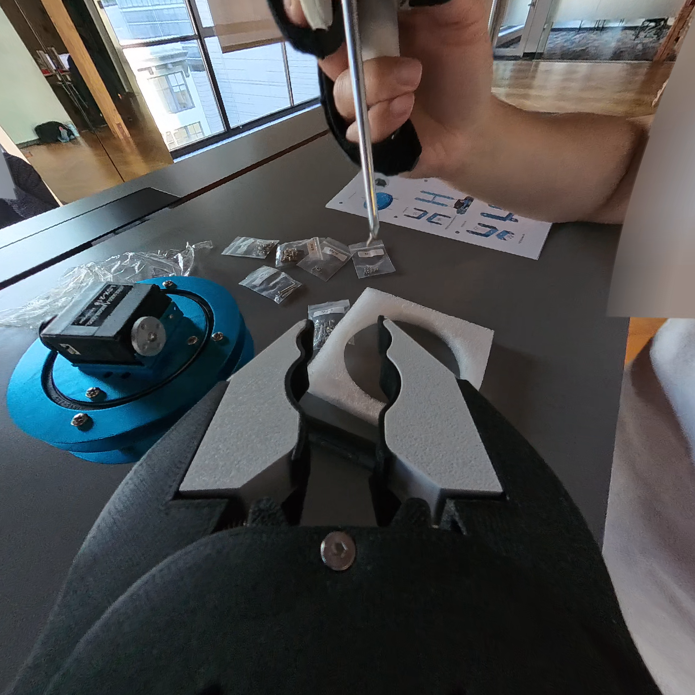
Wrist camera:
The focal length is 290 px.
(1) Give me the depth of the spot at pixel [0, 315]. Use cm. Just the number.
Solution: 29.6
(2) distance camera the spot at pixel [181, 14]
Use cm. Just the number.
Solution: 279.7
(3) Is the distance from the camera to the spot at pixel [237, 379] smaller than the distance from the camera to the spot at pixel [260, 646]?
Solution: no
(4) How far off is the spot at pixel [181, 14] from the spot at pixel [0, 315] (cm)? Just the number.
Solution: 421.8
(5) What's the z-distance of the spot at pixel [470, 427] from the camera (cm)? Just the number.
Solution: 7.7
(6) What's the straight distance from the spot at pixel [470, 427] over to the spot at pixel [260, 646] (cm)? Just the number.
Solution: 6.1
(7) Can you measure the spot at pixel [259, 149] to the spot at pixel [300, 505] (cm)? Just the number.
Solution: 68.0
